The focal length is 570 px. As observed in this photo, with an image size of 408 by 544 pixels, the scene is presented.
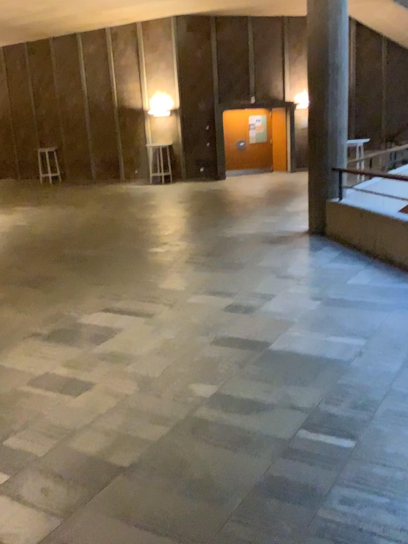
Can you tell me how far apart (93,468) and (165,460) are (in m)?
0.35

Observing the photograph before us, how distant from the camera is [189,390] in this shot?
3470 millimetres

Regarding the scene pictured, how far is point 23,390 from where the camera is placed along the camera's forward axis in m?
3.60

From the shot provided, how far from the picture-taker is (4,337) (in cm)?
458

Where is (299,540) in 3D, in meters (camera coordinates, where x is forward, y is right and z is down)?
(2.19, 0.37, 1.03)

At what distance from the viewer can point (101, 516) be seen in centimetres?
239

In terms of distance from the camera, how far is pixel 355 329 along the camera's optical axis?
4321 mm

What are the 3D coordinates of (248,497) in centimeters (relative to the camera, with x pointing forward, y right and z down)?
(245, 19, 97)

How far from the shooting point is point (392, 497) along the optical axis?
239 centimetres

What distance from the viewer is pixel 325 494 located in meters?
2.44

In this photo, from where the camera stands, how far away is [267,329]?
4.43 m

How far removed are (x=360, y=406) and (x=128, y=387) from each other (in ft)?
4.60

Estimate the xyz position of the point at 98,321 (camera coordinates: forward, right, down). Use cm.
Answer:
(480, -89, 42)

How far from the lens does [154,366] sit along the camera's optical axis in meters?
3.85
